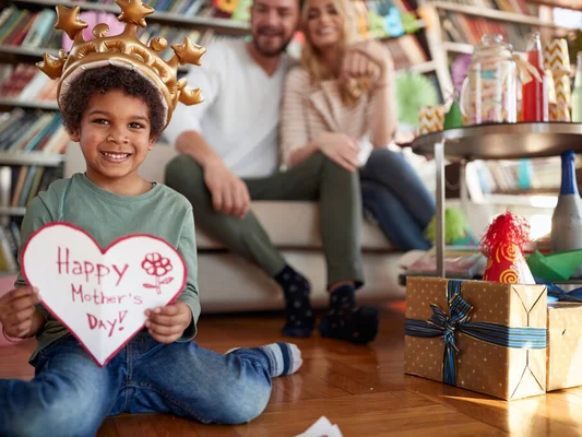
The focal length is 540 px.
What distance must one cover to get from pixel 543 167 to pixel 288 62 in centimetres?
197

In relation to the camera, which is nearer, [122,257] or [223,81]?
[122,257]

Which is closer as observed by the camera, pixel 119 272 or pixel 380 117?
pixel 119 272

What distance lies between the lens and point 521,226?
971 mm

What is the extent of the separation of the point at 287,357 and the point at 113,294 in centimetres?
44

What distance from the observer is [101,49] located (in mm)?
718

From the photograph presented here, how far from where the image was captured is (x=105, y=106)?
728 millimetres

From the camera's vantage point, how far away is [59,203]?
2.41 ft

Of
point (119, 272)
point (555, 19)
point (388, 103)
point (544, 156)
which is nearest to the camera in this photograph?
point (119, 272)

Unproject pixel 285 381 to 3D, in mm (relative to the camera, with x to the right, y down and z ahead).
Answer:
(-10, 294, 977)

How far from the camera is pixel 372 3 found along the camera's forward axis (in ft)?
10.2

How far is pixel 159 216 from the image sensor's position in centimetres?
76

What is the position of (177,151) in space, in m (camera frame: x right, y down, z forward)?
(-0.34, -0.20, 1.62)

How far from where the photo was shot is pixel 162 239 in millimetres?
673

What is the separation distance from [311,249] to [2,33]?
177cm

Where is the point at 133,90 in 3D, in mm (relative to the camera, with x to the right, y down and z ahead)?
(-215, -176, 739)

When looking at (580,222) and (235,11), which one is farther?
(235,11)

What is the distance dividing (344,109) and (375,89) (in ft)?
0.46

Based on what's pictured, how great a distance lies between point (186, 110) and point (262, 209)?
1.27 feet

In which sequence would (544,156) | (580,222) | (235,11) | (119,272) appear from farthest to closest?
(235,11), (544,156), (580,222), (119,272)

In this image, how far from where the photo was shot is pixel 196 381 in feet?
2.43

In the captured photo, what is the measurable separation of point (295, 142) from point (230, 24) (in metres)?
1.22

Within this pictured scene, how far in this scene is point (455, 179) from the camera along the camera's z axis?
2034 mm
